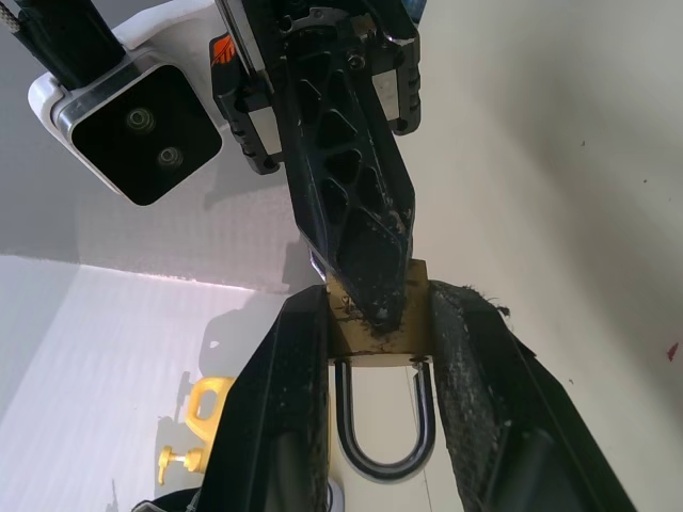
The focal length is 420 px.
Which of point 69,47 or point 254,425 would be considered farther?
point 69,47

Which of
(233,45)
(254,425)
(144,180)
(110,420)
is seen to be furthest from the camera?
(110,420)

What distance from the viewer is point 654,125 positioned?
0.538ft

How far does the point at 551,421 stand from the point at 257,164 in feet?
0.360

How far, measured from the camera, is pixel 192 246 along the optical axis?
788 millimetres

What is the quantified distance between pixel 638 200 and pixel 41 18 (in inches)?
8.05

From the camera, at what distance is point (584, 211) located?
0.195 meters

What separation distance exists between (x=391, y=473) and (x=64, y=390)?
2.454 ft

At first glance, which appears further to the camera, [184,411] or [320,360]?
[184,411]

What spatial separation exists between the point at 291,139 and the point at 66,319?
0.805 metres

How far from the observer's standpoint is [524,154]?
0.815 feet

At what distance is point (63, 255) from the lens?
2.583 ft

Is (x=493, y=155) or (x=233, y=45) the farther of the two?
(x=493, y=155)

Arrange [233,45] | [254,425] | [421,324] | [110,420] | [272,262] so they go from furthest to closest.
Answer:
1. [272,262]
2. [110,420]
3. [233,45]
4. [421,324]
5. [254,425]

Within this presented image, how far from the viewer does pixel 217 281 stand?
2.766 feet

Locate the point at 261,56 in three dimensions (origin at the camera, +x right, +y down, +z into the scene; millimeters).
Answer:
(-20, -51, 104)

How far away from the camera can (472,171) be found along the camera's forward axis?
0.308 metres

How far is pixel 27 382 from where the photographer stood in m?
0.656

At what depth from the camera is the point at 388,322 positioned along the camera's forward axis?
0.086 metres

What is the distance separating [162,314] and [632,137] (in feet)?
2.545

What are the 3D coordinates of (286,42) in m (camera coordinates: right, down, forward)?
(-0.014, -0.057, 0.108)

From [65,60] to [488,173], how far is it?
0.248m

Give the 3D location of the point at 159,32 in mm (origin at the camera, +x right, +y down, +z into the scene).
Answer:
(-52, -66, 119)
